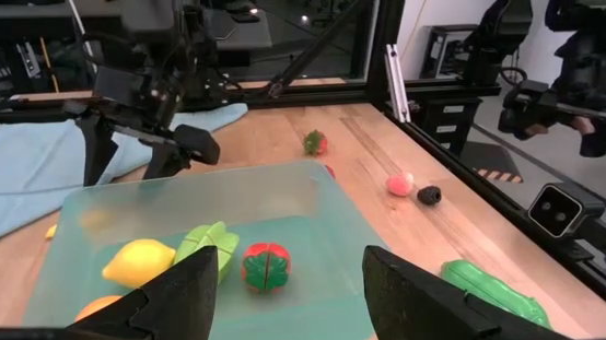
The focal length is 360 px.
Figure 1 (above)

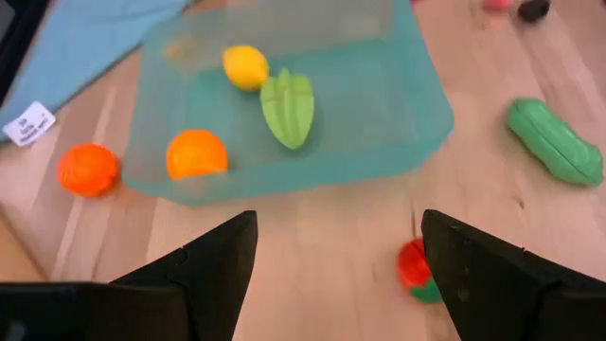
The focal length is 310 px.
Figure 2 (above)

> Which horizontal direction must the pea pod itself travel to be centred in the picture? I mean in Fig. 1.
Left.
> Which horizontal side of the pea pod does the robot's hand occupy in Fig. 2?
Left.
